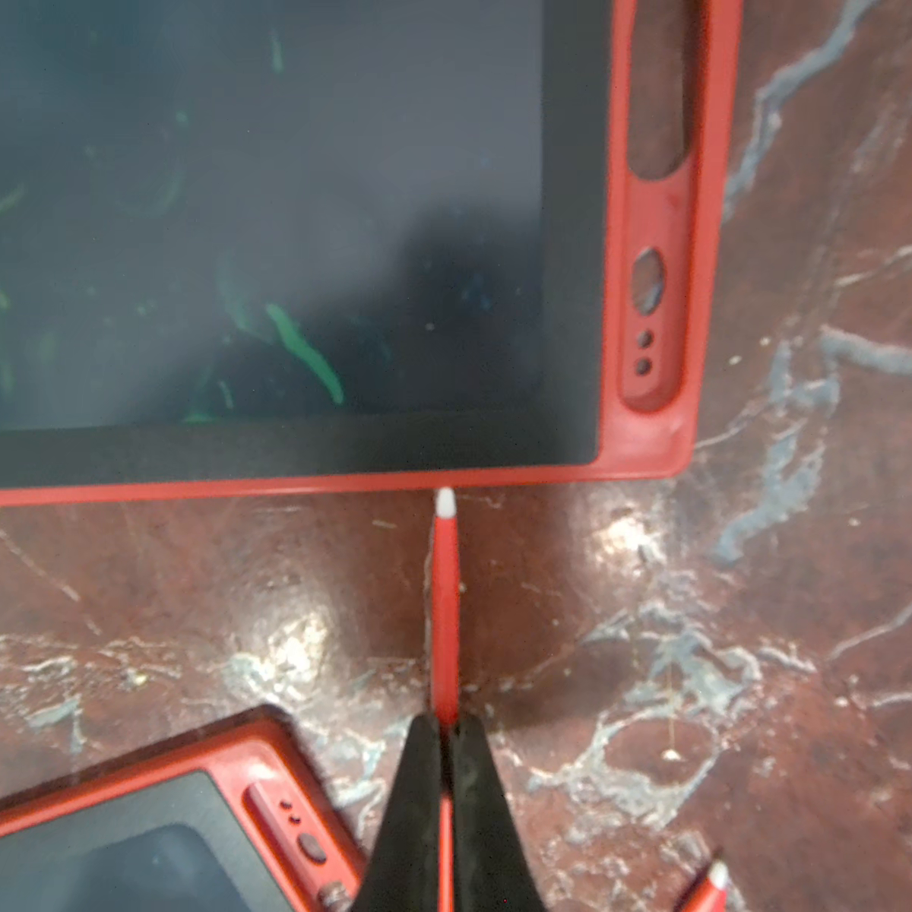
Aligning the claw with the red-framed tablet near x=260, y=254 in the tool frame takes 2.8 cm left and 7.8 cm up.
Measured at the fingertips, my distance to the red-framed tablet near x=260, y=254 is 8.4 cm.
